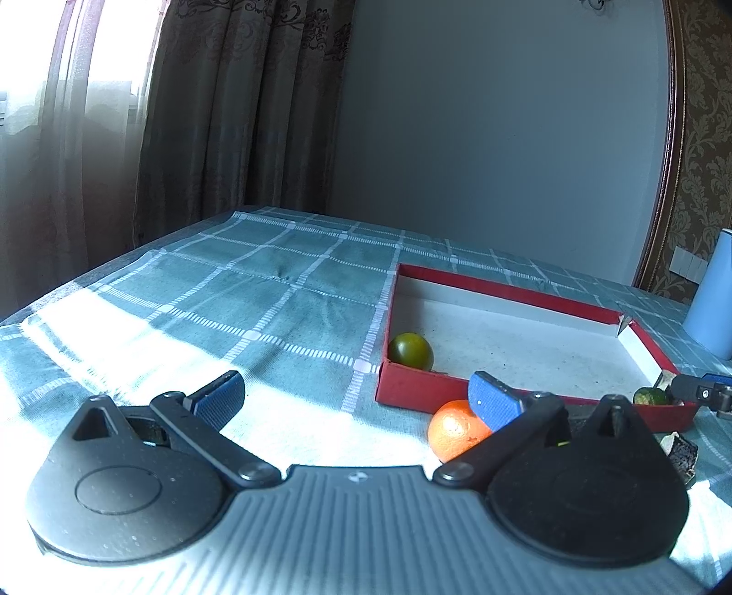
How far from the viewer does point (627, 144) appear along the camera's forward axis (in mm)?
825

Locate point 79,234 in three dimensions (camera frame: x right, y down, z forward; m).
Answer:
(-0.573, -0.116, 0.520)

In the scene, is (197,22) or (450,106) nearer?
(197,22)

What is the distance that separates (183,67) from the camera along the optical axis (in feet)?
2.064

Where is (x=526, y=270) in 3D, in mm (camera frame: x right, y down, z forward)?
(303, -37, 558)

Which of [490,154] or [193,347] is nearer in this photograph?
[193,347]

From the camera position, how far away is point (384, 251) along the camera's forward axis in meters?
0.511

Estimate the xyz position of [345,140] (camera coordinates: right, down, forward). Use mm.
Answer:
(-51, -594, 1253)

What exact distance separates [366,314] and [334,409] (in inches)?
5.18

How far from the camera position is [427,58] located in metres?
1.029

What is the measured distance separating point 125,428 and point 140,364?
0.518 feet

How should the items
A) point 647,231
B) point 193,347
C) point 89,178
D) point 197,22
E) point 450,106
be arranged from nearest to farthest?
point 193,347 < point 89,178 < point 197,22 < point 647,231 < point 450,106

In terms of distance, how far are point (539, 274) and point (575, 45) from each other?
0.998 m

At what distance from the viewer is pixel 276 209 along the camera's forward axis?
26.45 inches

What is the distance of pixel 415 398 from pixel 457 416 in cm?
3.8

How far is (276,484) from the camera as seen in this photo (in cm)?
5.9

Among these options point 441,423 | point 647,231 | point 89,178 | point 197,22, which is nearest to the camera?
point 441,423

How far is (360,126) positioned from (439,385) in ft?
4.042

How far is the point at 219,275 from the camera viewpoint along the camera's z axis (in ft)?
1.129

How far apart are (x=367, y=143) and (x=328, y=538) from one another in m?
1.330

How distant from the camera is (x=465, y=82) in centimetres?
101.0

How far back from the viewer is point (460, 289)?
1.191ft
